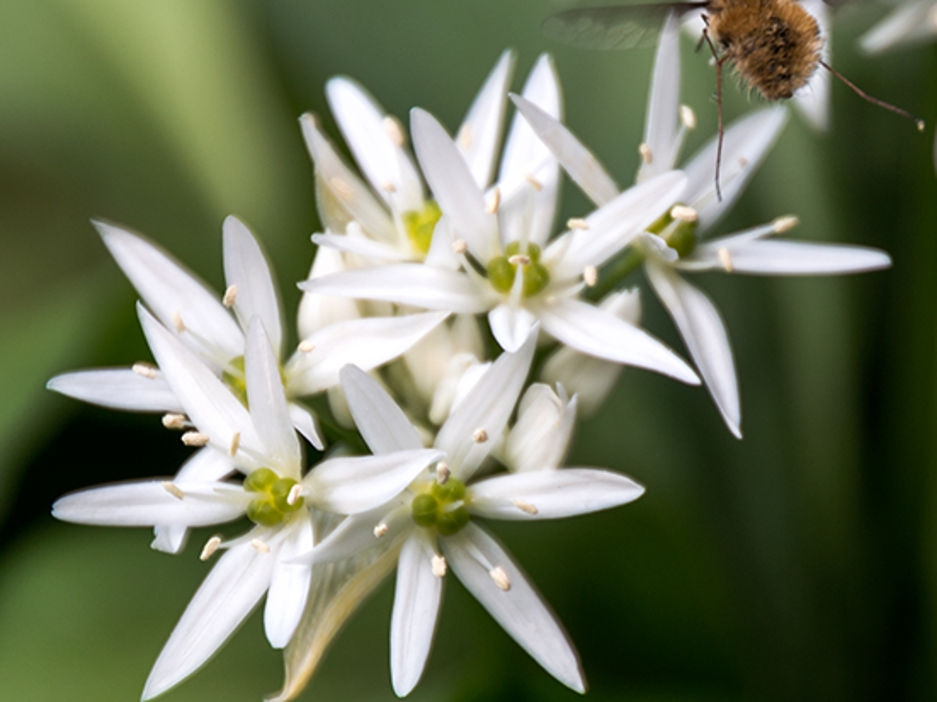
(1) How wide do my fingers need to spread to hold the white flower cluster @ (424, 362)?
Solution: The white flower cluster @ (424, 362) is approximately 4.2 centimeters in width.
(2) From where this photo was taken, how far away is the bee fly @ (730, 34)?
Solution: The distance between the lens and the bee fly @ (730, 34) is 7.9 centimeters.
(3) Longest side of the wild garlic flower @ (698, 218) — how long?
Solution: From one end to the other, the wild garlic flower @ (698, 218) is roughly 2.1 centimeters.
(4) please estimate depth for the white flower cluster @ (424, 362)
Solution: Along the camera's viewing axis, the white flower cluster @ (424, 362) is 7.9 centimeters out.
